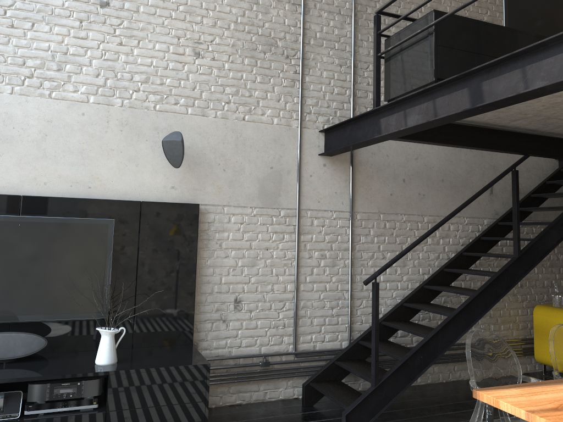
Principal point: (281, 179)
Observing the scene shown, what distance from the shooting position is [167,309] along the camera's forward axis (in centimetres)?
399

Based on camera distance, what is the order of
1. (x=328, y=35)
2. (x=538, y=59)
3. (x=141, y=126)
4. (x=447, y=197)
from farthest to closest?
(x=447, y=197)
(x=328, y=35)
(x=141, y=126)
(x=538, y=59)

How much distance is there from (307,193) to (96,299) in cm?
206

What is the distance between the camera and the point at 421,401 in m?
4.45

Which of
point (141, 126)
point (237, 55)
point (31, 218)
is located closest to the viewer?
point (31, 218)

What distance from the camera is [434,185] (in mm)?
5231

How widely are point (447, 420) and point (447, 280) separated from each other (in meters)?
1.36

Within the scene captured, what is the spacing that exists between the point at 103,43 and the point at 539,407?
391cm

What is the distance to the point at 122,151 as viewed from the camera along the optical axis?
4052 mm

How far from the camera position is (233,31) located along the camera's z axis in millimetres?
4535

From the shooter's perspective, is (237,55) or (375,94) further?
(237,55)

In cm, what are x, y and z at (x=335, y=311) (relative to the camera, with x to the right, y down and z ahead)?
(52, 127, 466)

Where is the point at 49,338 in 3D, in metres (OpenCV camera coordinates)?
(-1.74, 1.19, 3.65)

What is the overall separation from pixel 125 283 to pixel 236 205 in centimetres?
114

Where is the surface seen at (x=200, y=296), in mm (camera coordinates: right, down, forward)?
(-698, 1013, 4190)

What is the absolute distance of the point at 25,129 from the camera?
3.79 meters

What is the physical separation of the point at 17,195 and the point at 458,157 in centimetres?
432

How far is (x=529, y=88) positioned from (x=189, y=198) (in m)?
2.75

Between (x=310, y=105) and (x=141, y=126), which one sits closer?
(x=141, y=126)

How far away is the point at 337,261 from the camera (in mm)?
4719

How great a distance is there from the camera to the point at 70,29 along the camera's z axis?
3.99 m

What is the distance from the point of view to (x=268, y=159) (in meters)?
4.54

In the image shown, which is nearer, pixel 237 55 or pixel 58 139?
pixel 58 139
